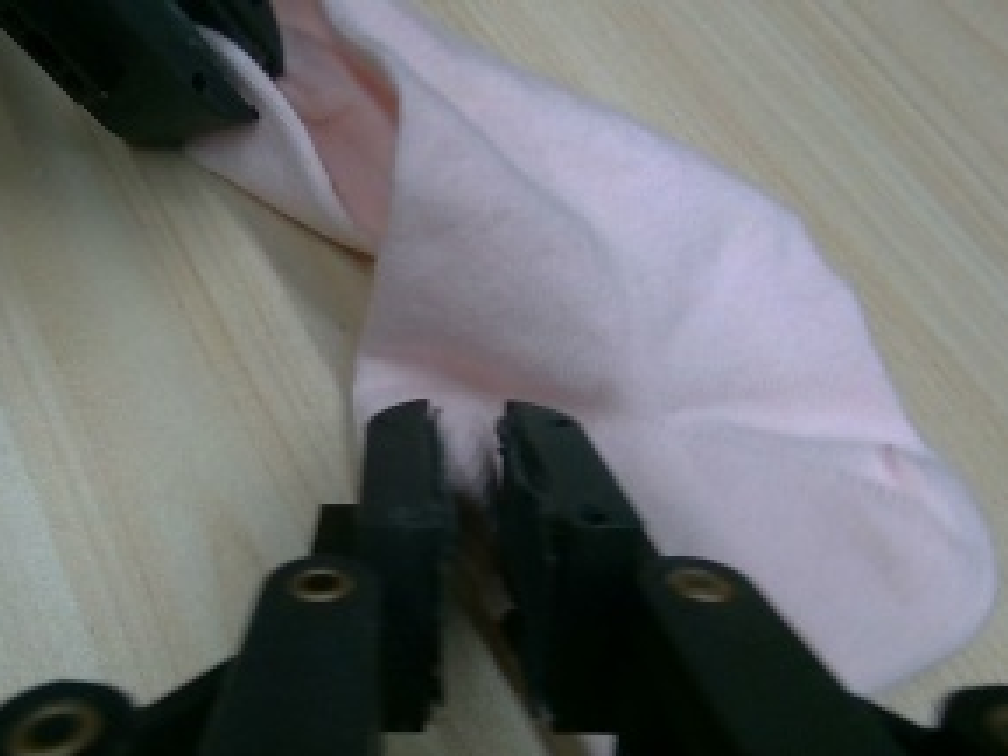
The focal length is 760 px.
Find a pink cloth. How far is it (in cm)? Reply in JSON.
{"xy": [607, 288], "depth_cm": 9.6}
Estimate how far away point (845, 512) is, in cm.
9.5
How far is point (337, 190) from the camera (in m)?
0.121
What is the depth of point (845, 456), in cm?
9.8
